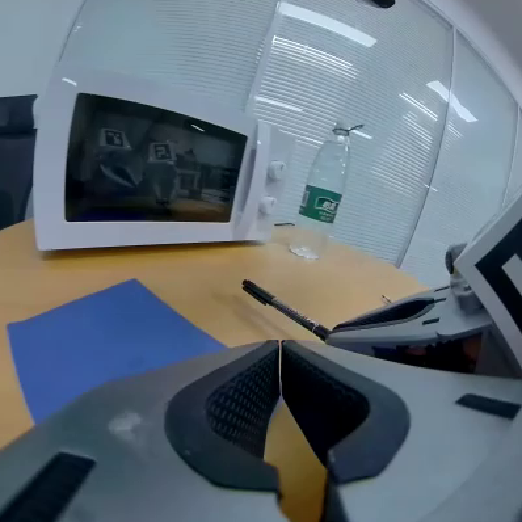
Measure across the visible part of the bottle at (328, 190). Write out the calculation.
Real size ≈ 7.8 cm
Endpoints: (307, 184), (341, 194)
Size in the image = √((341 − 307)² + (194 − 184)²) = 35 px
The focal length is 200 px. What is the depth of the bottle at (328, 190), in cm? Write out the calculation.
Distance = focal length × real size / size in the image = 200 × 7.8 / 35 = 44.6 cm
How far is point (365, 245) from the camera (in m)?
1.042
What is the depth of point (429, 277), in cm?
120.1
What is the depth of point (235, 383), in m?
0.063
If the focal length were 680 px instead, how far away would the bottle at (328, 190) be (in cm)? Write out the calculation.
Distance = focal length × real size / size in the image = 680 × 7.8 / 35 = 151.5 cm
